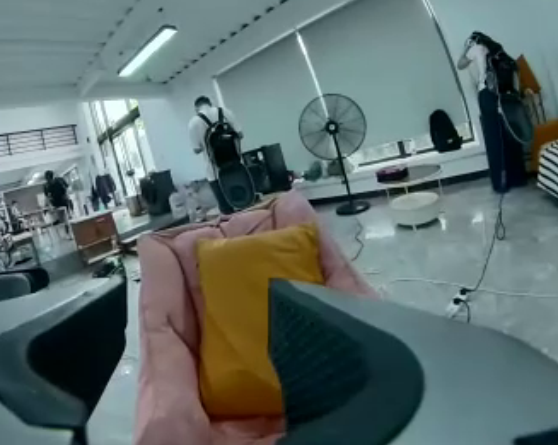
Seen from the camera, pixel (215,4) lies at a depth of 233.5 cm.
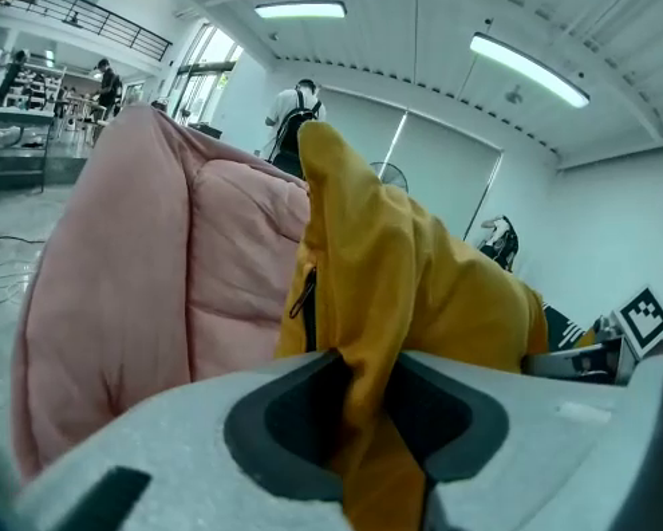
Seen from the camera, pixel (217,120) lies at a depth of 371.3 cm.
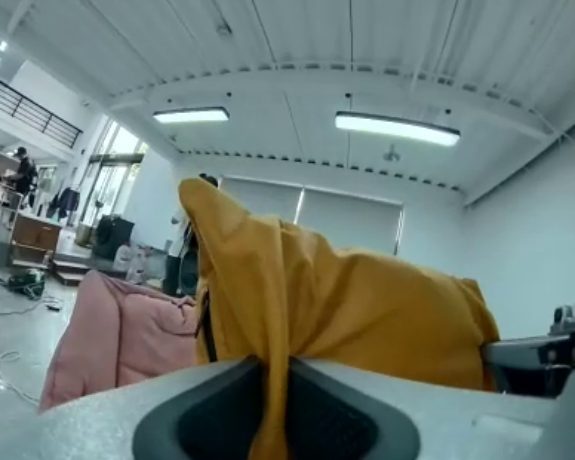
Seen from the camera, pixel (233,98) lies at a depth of 262.8 cm.
